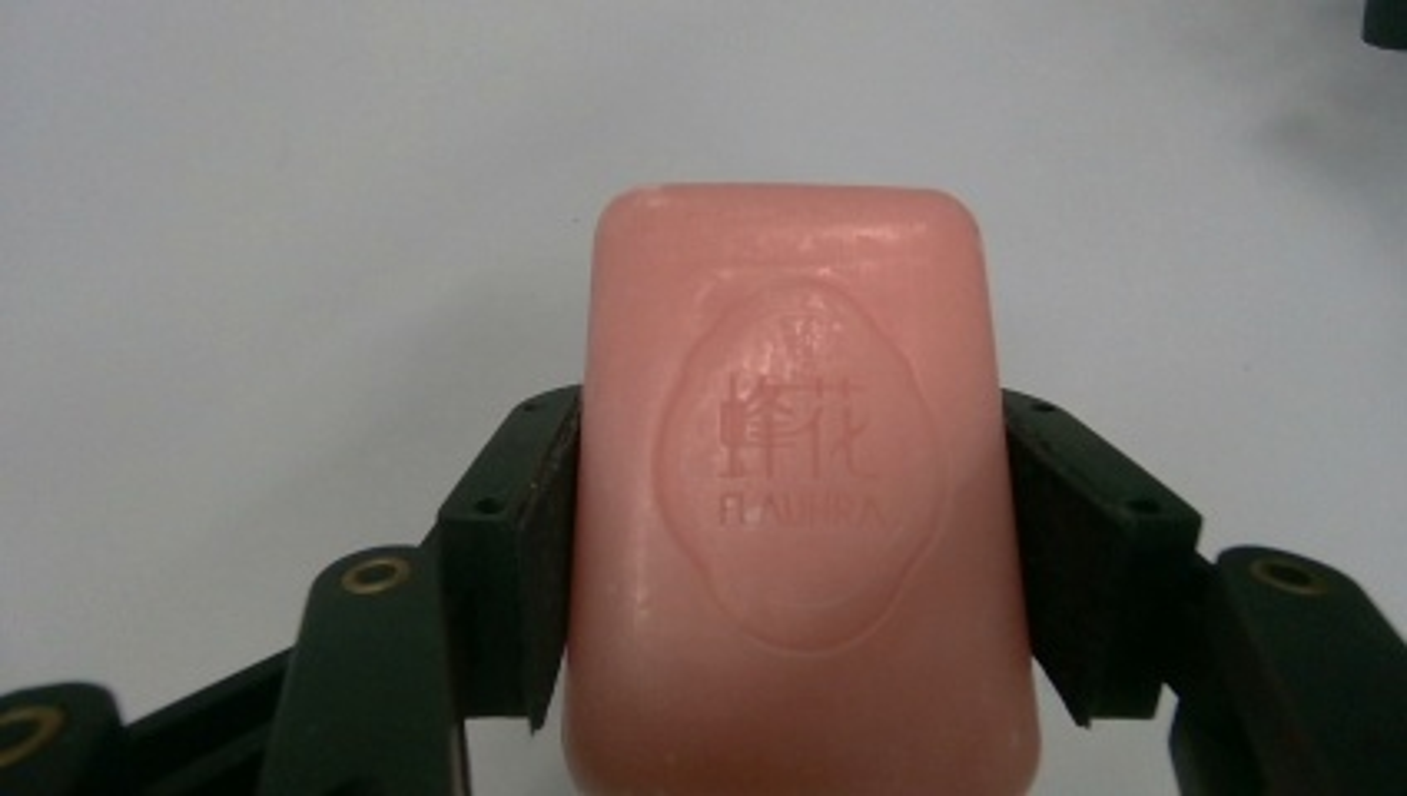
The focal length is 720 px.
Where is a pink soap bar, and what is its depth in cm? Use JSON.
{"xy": [798, 655], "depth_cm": 7.1}
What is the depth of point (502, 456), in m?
0.079
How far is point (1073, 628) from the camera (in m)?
0.074
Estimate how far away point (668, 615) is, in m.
0.073
